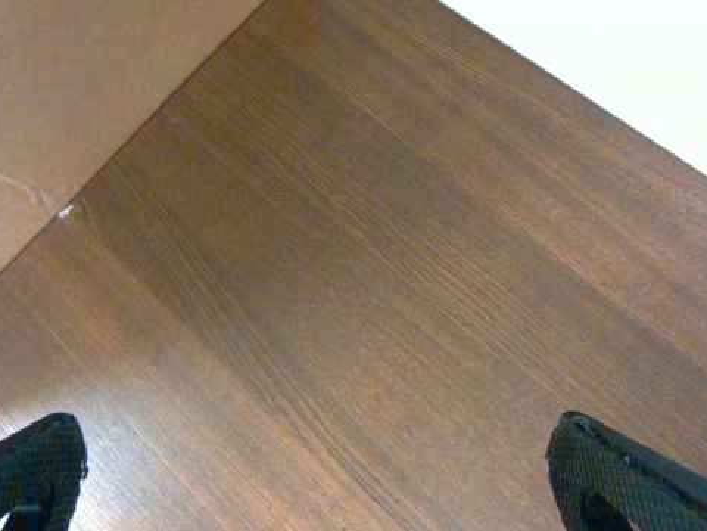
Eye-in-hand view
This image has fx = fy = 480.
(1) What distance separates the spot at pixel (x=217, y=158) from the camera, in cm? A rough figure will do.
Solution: Around 49 cm
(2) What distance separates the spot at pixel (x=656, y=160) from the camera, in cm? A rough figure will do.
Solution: Around 46 cm
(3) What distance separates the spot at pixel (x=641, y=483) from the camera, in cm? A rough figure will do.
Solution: Around 7 cm
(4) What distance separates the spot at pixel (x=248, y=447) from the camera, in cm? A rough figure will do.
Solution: Around 43 cm
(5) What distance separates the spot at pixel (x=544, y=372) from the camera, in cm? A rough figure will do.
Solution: Around 43 cm
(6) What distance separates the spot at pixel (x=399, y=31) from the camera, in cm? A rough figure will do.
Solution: Around 51 cm
